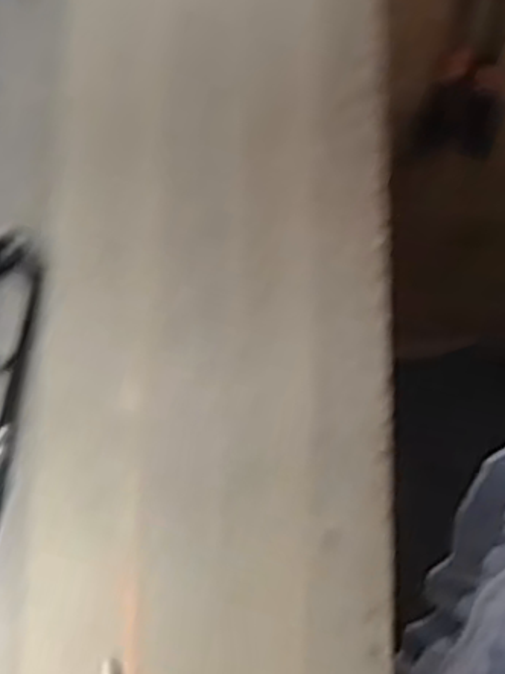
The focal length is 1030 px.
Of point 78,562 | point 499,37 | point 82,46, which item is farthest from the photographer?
point 499,37

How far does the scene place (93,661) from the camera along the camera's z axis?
1.022 ft

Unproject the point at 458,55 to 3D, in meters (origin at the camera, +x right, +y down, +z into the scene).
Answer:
(0.117, -0.161, 0.622)

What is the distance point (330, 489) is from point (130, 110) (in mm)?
155

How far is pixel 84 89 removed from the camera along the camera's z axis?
1.249 feet

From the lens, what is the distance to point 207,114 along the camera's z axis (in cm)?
38.1

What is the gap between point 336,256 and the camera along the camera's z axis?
1.197ft

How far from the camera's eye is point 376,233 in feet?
1.218

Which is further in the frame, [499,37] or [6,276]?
[499,37]

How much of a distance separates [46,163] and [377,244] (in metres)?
0.124

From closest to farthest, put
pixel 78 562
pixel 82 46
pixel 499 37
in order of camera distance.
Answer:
1. pixel 78 562
2. pixel 82 46
3. pixel 499 37

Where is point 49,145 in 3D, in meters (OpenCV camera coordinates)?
(-0.075, -0.070, 0.379)

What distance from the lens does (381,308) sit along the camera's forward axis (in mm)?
361

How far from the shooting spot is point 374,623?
32.9 centimetres

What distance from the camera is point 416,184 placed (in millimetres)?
673

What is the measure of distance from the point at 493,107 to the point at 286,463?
374 millimetres

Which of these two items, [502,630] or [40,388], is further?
[502,630]

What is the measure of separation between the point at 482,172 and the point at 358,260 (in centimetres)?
32.9

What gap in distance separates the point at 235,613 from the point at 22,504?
7.8cm

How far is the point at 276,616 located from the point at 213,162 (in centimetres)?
16.1

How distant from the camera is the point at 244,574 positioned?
32.9 centimetres

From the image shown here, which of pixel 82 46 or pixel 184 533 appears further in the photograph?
pixel 82 46

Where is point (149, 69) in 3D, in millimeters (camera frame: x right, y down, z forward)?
(-38, -98, 385)
